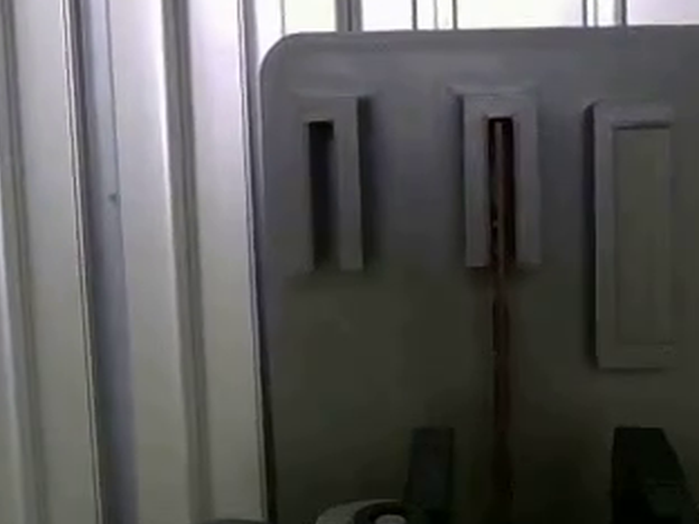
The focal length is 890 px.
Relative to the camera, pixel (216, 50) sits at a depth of 20.5cm.
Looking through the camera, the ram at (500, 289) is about 19.5cm away.
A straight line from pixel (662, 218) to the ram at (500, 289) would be 3.9cm long.
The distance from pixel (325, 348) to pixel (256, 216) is 3.4cm.
